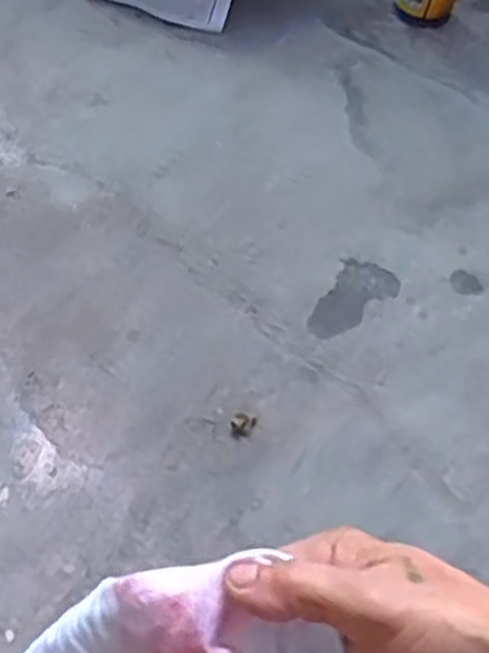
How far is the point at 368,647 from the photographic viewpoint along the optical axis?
0.361 meters

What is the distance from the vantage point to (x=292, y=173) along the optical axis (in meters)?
0.853

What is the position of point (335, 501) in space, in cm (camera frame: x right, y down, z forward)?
(6.4, 12.8, 67.4)

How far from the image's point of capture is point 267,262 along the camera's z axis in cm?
79.0

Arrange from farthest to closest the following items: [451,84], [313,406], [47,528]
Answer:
1. [451,84]
2. [313,406]
3. [47,528]

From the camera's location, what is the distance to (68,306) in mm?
736

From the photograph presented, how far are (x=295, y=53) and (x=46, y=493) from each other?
584 mm

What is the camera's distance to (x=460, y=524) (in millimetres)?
677

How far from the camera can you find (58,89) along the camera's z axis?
883mm

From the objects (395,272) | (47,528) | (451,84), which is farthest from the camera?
(451,84)

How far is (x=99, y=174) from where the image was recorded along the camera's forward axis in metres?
0.826

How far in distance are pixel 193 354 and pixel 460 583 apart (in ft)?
1.264

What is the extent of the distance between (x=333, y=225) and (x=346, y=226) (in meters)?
0.013

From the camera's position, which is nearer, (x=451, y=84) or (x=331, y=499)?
(x=331, y=499)

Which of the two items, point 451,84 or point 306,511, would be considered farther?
point 451,84

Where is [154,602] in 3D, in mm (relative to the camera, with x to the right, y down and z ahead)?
(-42, 120, 388)

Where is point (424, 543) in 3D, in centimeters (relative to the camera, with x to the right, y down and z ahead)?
(12.7, 15.4, 67.3)

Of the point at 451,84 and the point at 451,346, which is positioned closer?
the point at 451,346

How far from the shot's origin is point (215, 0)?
924 mm

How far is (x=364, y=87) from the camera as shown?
934 millimetres

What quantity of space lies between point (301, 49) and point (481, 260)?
1.090 ft

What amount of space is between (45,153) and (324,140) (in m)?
0.299

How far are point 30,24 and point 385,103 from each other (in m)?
0.431
